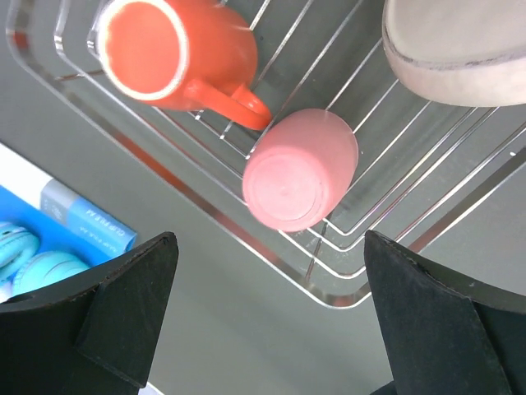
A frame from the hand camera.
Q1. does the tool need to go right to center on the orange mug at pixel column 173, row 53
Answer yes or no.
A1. no

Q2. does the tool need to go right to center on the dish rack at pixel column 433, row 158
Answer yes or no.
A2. yes

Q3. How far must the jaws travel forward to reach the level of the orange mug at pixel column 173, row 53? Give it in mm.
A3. about 94 mm

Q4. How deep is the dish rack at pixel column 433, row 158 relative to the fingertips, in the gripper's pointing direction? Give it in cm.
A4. about 12.7 cm

